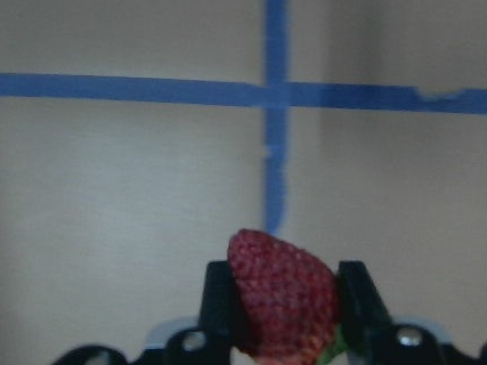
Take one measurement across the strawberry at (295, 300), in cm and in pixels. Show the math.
Actual size: about 2.4 cm
Opposite edges: (243, 304), (338, 298)
Size in pixels = sqrt((338 - 243)^2 + (304 - 298)^2) = 95 px
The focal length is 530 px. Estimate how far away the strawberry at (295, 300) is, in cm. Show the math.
Distance from the camera = focal length * actual size / size in pixels = 530 * 2.4 / 95 = 13.4 cm
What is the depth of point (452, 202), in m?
0.211
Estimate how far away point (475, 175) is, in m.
0.208
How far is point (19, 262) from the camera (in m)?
0.245
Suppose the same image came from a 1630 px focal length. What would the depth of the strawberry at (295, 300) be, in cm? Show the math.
Distance from the camera = focal length * actual size / size in pixels = 1630 * 2.4 / 95 = 41.2 cm
